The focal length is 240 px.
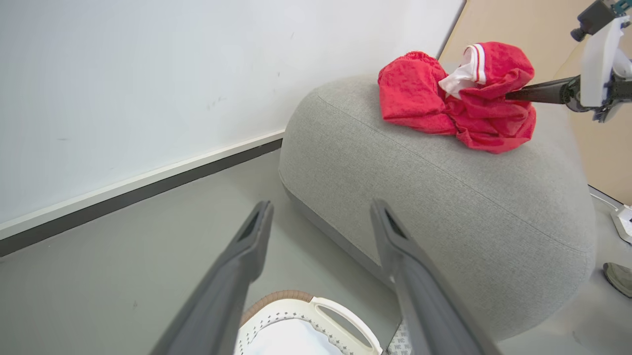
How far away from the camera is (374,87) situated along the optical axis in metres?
0.477

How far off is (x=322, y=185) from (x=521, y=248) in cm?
32.5

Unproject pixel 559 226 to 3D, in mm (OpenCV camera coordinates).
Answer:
(327, 51, 309)

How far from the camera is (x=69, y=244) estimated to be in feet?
1.501

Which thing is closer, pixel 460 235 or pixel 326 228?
pixel 460 235

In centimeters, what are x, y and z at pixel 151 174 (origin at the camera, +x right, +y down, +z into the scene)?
(-38.7, -3.4, 55.2)

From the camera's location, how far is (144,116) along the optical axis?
1.563ft

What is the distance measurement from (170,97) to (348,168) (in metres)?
0.401

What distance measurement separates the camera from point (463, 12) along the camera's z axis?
1.222 metres

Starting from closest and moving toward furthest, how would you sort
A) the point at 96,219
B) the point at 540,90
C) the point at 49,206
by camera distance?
the point at 540,90
the point at 49,206
the point at 96,219

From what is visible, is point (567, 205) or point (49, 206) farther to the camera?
point (49, 206)

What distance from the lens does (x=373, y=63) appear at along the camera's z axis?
3.243 ft

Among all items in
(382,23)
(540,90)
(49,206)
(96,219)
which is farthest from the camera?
(382,23)

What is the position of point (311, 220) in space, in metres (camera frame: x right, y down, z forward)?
(-0.014, 0.075, 0.574)

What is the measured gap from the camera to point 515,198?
32.7 centimetres

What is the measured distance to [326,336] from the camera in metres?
0.361

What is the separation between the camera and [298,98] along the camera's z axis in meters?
0.791

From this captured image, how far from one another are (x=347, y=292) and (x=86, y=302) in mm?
486

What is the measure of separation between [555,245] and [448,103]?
0.814 feet

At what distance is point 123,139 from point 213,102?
0.204m

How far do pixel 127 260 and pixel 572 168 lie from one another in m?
0.845

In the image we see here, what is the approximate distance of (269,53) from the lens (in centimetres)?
61.0
